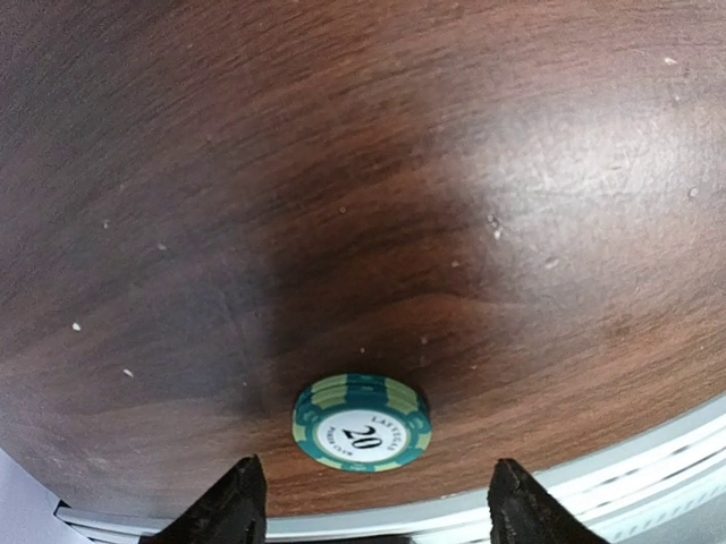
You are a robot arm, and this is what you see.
Operator: Could you check if point (x=551, y=405) is closer to the camera than 17cm? Return a boolean.
Robot: true
Operator: I want the one farther from the camera, point (x=92, y=518) or point (x=89, y=230).
Robot: point (x=92, y=518)
Operator: Depth-wise, point (x=186, y=137) or point (x=150, y=423): which comes first?
Robot: point (x=186, y=137)
Operator: How far does the camera sit from point (x=619, y=422)? No need to be exact.
Robot: approx. 11cm
Operator: What is the depth value of point (x=213, y=319)? No need to be exact.
Robot: approx. 9cm
Operator: If you stretched a string from point (x=619, y=422) straight to point (x=186, y=137), how long would it be? No need to be exact.
Robot: approx. 16cm
